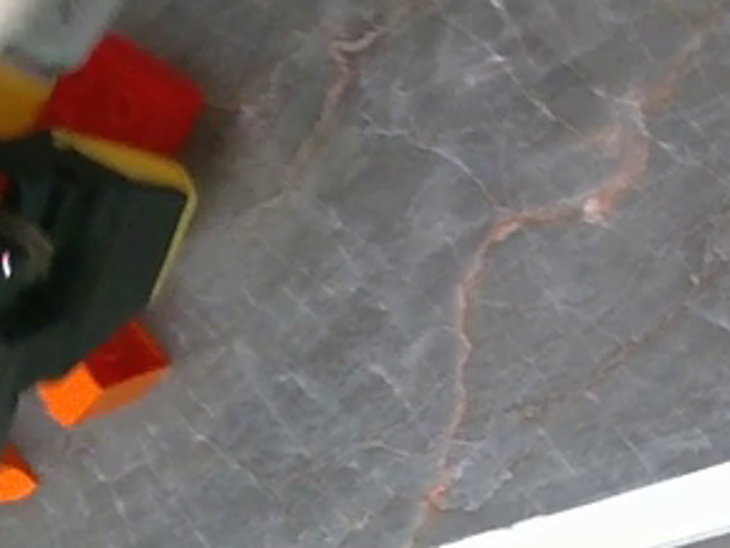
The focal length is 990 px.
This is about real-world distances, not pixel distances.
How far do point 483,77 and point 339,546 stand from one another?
0.15 metres

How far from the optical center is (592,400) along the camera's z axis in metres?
0.26

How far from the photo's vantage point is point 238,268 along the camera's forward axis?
0.997 ft

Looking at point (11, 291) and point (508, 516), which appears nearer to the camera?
point (11, 291)

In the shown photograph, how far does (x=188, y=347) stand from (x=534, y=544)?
122 millimetres

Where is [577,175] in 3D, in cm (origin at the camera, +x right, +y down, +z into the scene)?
(5.5, -2.6, 25.2)

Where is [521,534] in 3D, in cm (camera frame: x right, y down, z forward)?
(4.4, 7.4, 27.5)

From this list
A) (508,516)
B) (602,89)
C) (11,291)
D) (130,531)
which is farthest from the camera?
(130,531)

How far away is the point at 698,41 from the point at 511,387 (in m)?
0.10

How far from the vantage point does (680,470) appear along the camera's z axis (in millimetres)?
251

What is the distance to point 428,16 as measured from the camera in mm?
264

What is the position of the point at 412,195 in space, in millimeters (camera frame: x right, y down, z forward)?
(14, -21, 274)

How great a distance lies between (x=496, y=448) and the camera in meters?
0.27

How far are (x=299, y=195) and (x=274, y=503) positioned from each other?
0.10 meters

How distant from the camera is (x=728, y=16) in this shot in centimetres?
22.8

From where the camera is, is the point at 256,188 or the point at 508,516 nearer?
the point at 508,516

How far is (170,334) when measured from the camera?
31.9 centimetres

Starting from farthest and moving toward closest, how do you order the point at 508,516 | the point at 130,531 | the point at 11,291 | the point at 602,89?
the point at 130,531, the point at 508,516, the point at 602,89, the point at 11,291

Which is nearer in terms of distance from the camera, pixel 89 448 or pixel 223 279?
pixel 223 279

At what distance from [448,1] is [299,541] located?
0.549ft

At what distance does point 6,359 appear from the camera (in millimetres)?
218

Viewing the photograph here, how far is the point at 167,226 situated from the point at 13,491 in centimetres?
14.1

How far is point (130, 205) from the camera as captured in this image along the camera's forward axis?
24.0 cm
